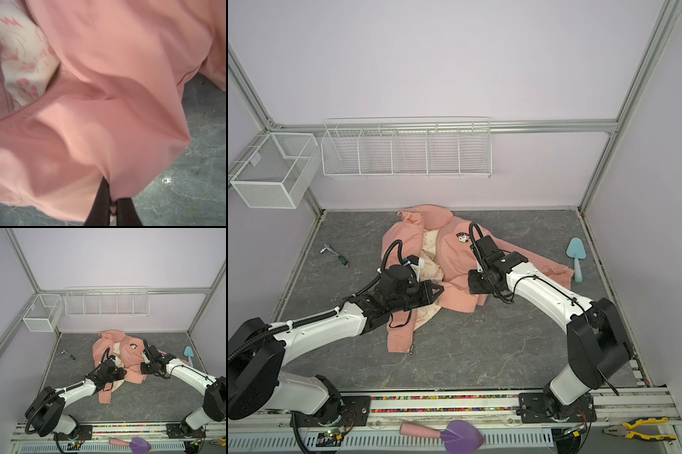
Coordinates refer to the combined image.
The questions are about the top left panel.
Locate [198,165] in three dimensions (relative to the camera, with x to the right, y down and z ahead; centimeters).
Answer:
(11.7, 6.7, 17.8)

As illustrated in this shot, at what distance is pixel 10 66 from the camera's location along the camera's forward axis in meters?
0.180

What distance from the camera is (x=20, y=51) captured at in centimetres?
18.5

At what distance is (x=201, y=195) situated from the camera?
181mm

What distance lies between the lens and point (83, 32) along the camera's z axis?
130 millimetres

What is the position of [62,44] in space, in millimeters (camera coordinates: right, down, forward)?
(-56, -71, 137)

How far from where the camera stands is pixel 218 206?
0.584 feet

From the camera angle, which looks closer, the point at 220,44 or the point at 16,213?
the point at 220,44

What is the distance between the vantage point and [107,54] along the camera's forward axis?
12.8 centimetres

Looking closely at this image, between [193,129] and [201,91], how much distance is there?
0.048 meters

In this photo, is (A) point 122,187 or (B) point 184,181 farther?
(B) point 184,181

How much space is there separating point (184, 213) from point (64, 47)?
26.3 cm

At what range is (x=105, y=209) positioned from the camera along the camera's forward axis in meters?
0.066

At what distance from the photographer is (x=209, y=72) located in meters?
0.146

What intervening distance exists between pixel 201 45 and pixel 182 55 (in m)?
0.021

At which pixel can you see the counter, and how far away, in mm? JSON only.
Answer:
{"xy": [223, 156], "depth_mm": 170}

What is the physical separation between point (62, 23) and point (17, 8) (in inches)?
2.97

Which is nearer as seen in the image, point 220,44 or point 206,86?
point 220,44
